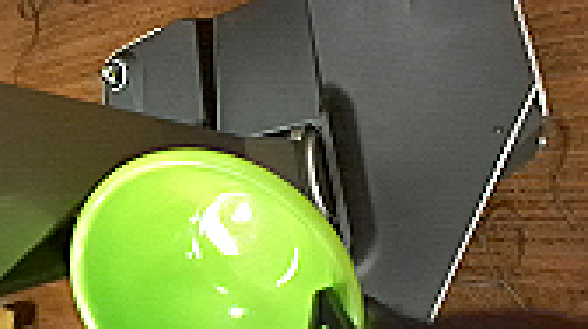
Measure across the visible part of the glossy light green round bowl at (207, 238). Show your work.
Physical span ≈ 10.4 cm
Edge pixels: (75, 238), (337, 238)
Span in the image = 337 - 75 = 262 px
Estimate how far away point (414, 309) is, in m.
0.35
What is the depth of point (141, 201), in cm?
13.4
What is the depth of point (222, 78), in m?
0.53
